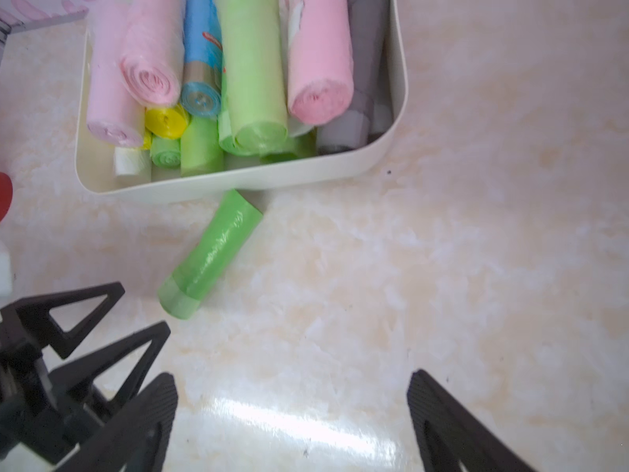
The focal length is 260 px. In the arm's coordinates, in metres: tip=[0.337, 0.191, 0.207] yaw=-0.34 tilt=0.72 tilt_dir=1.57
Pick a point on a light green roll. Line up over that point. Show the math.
Light green roll: at (249, 18)
Going straight down, the gripper lands at: (340, 327)
Gap right in the image ≈ -0.050 m
Gap up in the image ≈ 0.231 m
Image right, in the arm's axes = (cos(yaw), sin(yaw)) = (cos(-0.34), sin(-0.34)) = (0.943, -0.333)
Image up, in the arm's axes = (-sin(yaw), cos(yaw)) = (0.333, 0.943)
Move = gap right × image right + gap up × image up = -0.050 × (0.943, -0.333) + 0.231 × (0.333, 0.943) = (0.030, 0.234) m
New position = tip + move = (0.337, 0.191) + (0.030, 0.234) = (0.367, 0.425) m
Length of the move = √(0.030² + 0.234²) = 0.236 m
Already lined up (within 0.02 m)? 0.236 ≥ 0.02, so no
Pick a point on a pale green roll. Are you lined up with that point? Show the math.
Pale green roll: at (166, 148)
Going straight down, the gripper lands at: (340, 327)
Gap right in the image ≈ -0.195 m
Gap up in the image ≈ 0.190 m
Image right, in the arm's axes = (cos(yaw), sin(yaw)) = (cos(-0.34), sin(-0.34)) = (0.943, -0.333)
Image up, in the arm's axes = (-sin(yaw), cos(yaw)) = (0.333, 0.943)
Move = gap right × image right + gap up × image up = -0.195 × (0.943, -0.333) + 0.190 × (0.333, 0.943) = (-0.121, 0.244) m
New position = tip + move = (0.337, 0.191) + (-0.121, 0.244) = (0.216, 0.435) m
Length of the move = √((-0.121)² + 0.244²) = 0.272 m
Lined up (within 0.02 m)? 0.272 ≥ 0.02, so no
